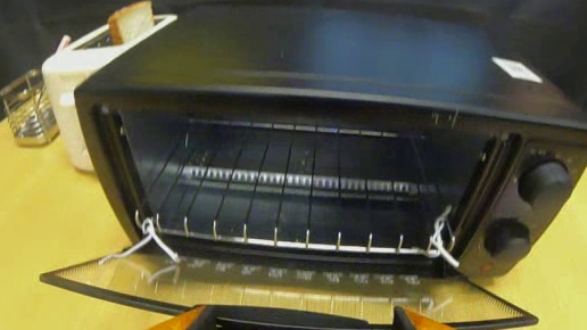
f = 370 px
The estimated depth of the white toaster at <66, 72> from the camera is 12.6 inches.
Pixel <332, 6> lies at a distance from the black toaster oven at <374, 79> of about 18.3 inches.
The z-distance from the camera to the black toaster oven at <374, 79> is 7.9 inches.
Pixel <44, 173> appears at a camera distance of 17.1 inches.
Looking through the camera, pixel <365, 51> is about 9.6 inches away.
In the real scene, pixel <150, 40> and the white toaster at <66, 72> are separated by 5.3 inches, point to point.
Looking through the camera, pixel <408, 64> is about 8.9 inches away.
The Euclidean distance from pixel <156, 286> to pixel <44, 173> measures 11.8 inches.
